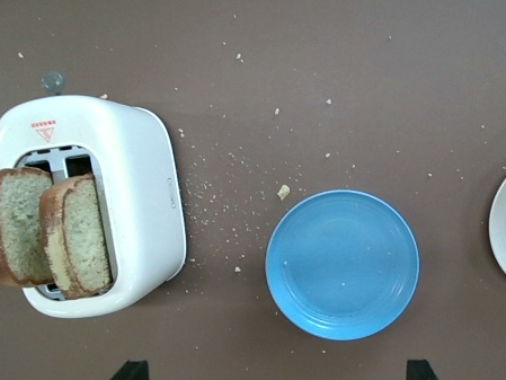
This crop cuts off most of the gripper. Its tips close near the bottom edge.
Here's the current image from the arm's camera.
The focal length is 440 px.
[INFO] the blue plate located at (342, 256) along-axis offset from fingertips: 41.3 cm.
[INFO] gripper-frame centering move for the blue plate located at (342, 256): 5.6 cm right, then 4.3 cm down.
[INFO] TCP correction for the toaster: 21.8 cm left, then 10.4 cm up.
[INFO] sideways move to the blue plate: 5.6 cm right.
